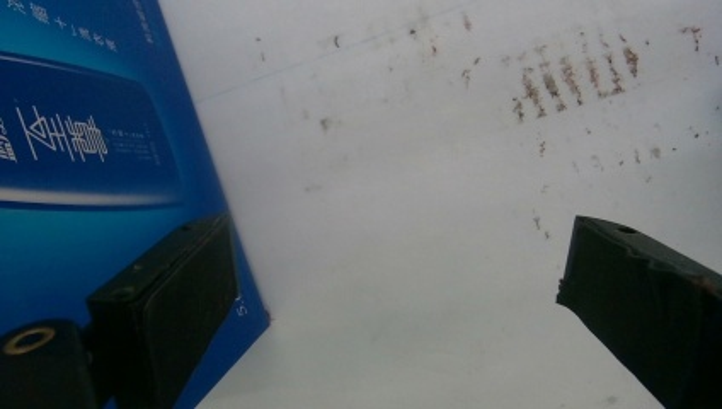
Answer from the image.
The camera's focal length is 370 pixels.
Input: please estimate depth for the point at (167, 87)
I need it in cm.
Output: approximately 21.8 centimetres
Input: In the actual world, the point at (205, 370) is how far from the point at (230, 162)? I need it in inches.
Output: approximately 5.0 inches
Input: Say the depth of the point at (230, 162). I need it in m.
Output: approximately 0.244 metres
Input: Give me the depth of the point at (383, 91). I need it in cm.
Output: approximately 22.8 centimetres
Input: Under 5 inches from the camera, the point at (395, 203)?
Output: no
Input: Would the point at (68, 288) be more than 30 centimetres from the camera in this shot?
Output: no
